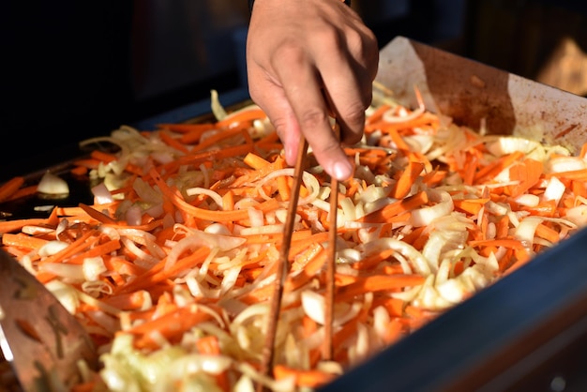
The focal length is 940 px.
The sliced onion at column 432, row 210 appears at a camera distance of 662 millimetres.
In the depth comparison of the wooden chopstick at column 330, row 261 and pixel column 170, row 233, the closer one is the wooden chopstick at column 330, row 261.
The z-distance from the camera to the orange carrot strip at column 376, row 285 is 585 millimetres.
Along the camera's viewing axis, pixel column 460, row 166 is 782 millimetres out.
